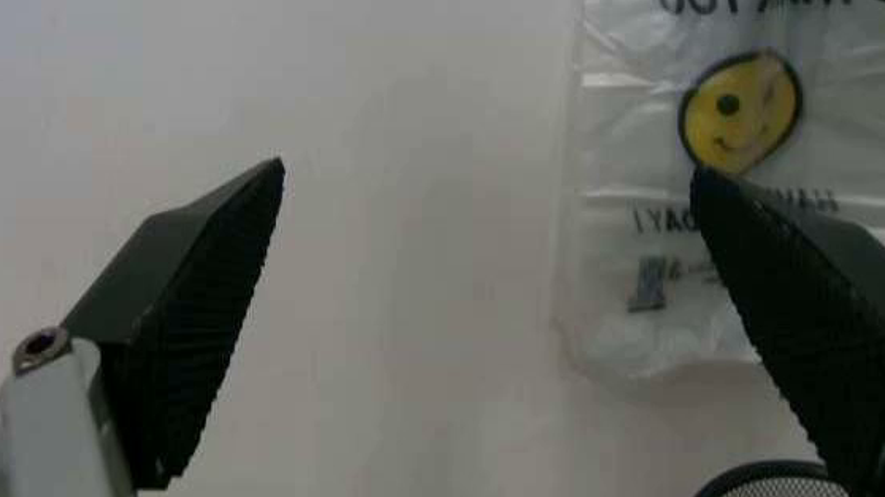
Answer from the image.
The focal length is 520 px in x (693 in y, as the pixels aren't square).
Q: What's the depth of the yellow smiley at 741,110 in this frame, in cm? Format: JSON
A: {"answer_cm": 44.4}
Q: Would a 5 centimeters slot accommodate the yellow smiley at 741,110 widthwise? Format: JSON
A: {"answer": false}
